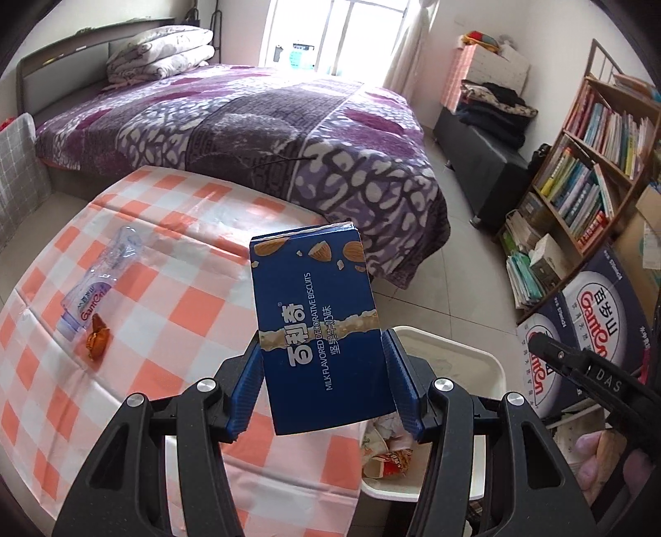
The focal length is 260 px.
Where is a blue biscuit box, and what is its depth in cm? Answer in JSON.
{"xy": [317, 327], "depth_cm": 11.1}
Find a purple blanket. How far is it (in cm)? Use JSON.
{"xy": [265, 124], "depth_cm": 47.0}
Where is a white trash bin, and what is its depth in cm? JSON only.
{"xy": [491, 363], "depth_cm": 32.1}
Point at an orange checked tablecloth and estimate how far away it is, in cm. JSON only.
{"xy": [173, 289], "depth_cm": 29.3}
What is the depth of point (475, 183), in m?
1.080
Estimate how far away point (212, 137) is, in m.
0.444
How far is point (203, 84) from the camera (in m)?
0.784
